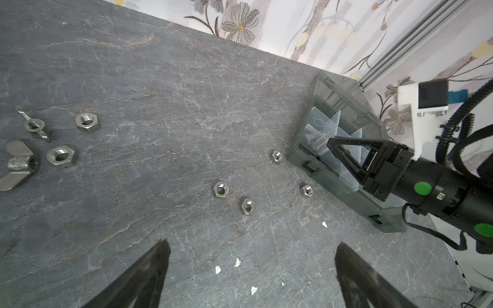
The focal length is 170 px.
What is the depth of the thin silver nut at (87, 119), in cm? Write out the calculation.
Real span ≈ 2.7 cm
Edge pixels: (87, 112), (87, 132)
Span in the image = 132 - 112 = 20 px
Distance from the camera = focal length · real span / span in the image = 170 · 2.7 / 20 = 23.0 cm
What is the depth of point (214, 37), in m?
0.454
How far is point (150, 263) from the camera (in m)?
0.077
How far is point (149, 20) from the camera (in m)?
0.386
